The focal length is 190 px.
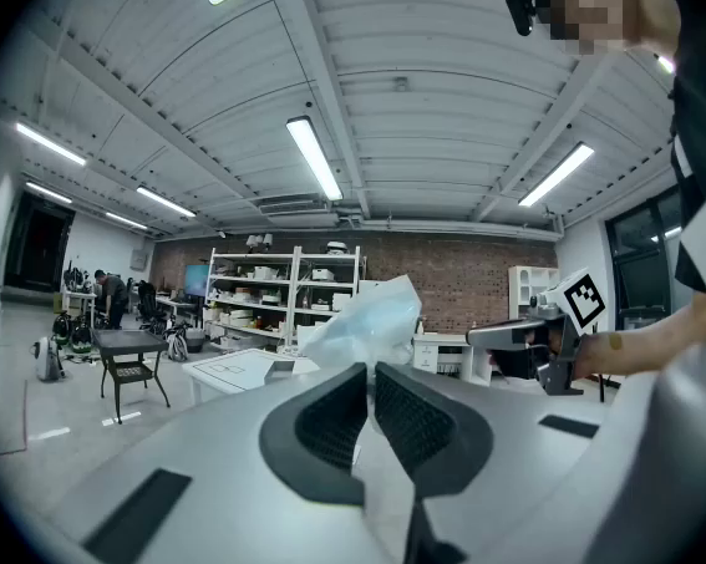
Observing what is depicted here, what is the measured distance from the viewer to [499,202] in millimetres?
2332

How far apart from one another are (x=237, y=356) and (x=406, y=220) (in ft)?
9.043

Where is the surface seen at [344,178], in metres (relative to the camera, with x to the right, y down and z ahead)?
(-0.138, -1.458, 2.436)

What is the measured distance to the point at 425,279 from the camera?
3057 mm

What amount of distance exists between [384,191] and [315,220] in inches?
51.50

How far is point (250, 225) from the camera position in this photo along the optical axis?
387.9 centimetres

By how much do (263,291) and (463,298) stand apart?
11.565ft

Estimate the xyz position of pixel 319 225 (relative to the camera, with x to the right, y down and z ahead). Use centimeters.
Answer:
(-64.2, -105.6, 343.7)

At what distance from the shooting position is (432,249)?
3.079 m

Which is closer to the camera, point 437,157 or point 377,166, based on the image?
point 437,157

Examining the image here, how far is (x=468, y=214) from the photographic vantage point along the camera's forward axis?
2933mm

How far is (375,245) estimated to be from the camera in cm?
330.9

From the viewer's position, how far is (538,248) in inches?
102.76

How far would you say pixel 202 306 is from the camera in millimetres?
3608

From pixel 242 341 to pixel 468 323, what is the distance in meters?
3.801

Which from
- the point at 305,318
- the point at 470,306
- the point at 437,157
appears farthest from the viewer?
the point at 305,318

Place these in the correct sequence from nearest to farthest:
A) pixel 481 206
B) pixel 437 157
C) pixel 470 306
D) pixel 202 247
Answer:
pixel 437 157, pixel 481 206, pixel 470 306, pixel 202 247

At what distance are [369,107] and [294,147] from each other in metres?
1.012

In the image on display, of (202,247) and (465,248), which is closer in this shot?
(465,248)

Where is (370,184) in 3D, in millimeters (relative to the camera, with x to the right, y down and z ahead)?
(240, -1407, 2506)

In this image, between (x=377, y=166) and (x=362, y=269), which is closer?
(x=377, y=166)

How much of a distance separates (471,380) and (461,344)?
23.37 inches

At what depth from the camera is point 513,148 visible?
1.340 m
